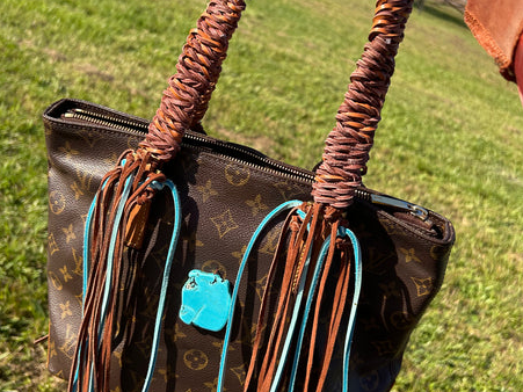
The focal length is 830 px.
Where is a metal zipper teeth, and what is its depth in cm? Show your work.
Pixel: (246, 153)
Edges: (65, 111), (427, 212)
Apparent span = sqrt((427 - 65)**2 + (212 - 111)**2) = 376 px
Physical span ~ 35.5 cm
Depth = focal length * physical span / apparent span = 830 * 35.5 / 376 = 78.4 cm
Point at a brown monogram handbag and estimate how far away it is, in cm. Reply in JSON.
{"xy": [241, 239], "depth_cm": 74.4}
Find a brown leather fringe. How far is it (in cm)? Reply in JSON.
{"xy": [116, 307], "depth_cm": 77.8}
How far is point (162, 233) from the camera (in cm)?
75.7
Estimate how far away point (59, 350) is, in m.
0.831
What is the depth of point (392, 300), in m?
0.739
